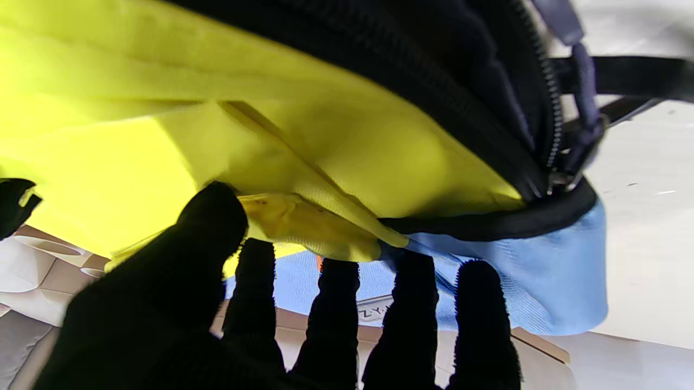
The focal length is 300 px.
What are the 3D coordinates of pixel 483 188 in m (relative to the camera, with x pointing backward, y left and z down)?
(-0.090, -0.046, -0.004)

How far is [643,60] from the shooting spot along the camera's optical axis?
0.274ft

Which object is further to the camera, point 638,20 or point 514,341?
point 514,341

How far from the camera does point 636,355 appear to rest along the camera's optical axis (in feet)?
1.39

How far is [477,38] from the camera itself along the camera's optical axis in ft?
0.24

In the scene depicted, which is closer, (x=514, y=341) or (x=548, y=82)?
(x=548, y=82)

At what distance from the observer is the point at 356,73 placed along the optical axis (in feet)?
0.22

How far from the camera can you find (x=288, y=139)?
90 millimetres

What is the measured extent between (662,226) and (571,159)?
11.8 centimetres

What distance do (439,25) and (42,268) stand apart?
40.12 inches

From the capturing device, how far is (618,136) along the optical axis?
10.9 centimetres

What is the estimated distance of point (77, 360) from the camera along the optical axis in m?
0.04

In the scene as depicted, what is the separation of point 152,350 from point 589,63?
5.12 inches

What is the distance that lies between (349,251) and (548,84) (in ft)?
0.26

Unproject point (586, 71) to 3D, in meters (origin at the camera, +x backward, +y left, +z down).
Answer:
(-0.087, -0.076, -0.038)

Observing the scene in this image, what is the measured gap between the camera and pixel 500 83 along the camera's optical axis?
0.07m
